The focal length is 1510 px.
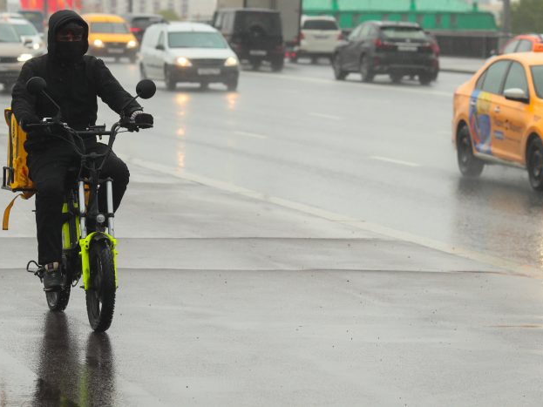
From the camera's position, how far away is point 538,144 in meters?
15.5

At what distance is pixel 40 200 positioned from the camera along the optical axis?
25.9ft

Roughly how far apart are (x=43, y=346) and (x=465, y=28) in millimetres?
64395

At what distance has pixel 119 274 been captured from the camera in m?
9.62

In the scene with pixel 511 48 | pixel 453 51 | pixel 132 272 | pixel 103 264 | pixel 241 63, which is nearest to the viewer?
pixel 103 264

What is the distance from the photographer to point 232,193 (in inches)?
564

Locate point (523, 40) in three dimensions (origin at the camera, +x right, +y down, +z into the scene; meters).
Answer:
(5.37, -3.48, 32.37)

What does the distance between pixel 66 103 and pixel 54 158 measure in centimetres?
34

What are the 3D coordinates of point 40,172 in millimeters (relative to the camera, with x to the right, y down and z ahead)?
(-1212, -160, 7910)

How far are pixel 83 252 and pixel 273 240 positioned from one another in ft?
12.8

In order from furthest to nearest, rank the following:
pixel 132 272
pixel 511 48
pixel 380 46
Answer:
pixel 380 46 > pixel 511 48 > pixel 132 272

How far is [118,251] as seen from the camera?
1057 cm

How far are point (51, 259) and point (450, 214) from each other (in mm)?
6280

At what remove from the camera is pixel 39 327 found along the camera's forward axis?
7821 mm

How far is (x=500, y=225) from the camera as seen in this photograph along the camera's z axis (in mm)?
12957

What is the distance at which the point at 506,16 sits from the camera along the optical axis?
2055 inches

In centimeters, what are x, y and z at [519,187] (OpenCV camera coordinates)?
(263, -17, 1612)

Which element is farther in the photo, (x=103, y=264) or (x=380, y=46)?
(x=380, y=46)

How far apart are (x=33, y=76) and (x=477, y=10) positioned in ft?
217

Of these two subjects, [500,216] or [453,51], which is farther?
[453,51]

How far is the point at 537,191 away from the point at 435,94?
19.6m

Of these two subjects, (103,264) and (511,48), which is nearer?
(103,264)

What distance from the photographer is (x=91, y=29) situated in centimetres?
5538
